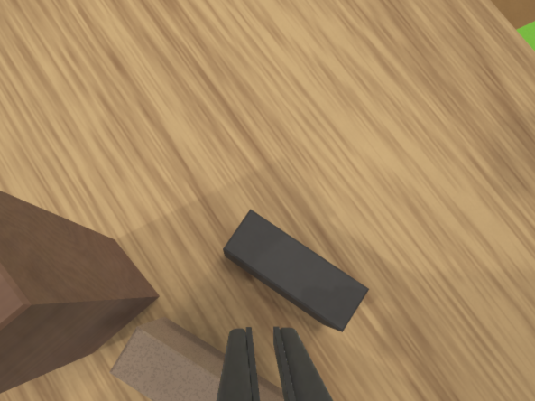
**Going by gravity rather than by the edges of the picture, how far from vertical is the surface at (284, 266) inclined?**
around 90°

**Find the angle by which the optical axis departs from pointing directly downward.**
around 11°

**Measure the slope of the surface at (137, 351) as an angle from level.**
around 0°

